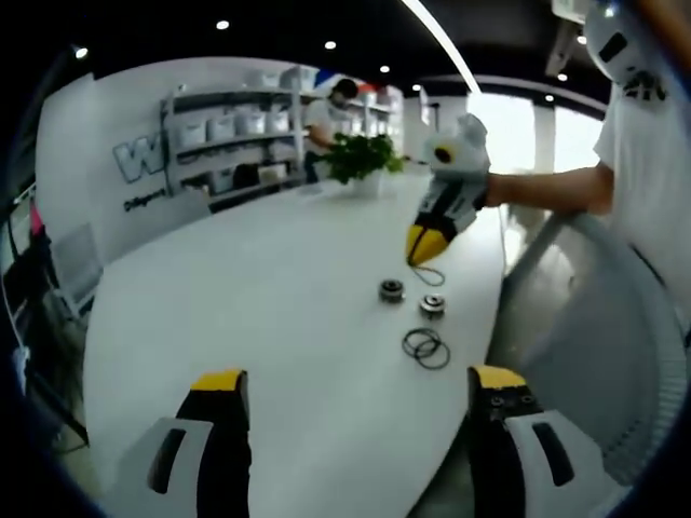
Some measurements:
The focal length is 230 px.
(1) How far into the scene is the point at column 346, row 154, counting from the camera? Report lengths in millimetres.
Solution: 869 millimetres
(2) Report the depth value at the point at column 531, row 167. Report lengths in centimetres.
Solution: 340.6 centimetres
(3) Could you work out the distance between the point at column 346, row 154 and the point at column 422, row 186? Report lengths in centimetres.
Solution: 57.1 centimetres
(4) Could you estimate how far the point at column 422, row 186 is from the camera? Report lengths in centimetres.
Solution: 124.2 centimetres
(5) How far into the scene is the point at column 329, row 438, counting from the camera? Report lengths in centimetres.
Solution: 16.7 centimetres
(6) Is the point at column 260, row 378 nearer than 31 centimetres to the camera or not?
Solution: Yes
